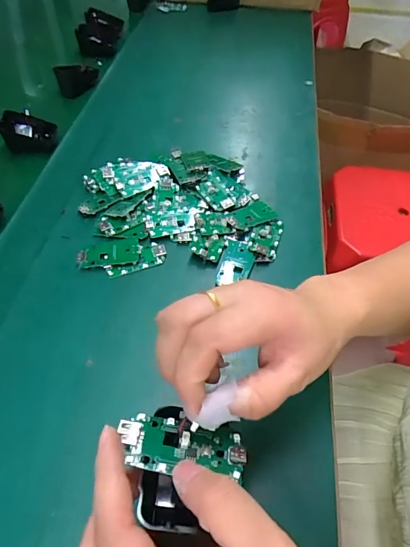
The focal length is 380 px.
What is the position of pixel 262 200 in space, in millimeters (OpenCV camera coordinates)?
(67, -86, 443)

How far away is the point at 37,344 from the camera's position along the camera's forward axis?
1.085 ft

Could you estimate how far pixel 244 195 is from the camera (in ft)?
1.435

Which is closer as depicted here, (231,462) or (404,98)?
(231,462)

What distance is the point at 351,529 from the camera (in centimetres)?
26.4

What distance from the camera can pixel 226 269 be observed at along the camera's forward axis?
14.89 inches

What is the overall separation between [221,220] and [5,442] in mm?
280

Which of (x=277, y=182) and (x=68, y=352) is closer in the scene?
(x=68, y=352)

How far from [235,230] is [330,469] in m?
0.239

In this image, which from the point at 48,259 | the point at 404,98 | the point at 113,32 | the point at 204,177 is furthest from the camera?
the point at 404,98

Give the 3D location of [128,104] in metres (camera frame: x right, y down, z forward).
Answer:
(-0.118, -0.261, 0.579)

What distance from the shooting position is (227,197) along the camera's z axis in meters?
0.427

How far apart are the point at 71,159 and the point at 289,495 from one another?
1.456 ft

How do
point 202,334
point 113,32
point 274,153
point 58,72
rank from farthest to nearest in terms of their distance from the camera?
point 113,32 → point 58,72 → point 274,153 → point 202,334

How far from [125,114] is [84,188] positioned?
0.182 m

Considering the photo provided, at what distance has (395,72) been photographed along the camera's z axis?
3.632 ft

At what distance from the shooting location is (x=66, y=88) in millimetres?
590

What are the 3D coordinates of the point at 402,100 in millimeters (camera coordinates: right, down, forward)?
(608, -530, 1154)

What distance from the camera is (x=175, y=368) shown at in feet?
0.589

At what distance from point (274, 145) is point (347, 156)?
51.8 cm

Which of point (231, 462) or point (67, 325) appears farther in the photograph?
point (67, 325)

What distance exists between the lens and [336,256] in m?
0.763

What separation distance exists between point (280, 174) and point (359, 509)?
0.364 m
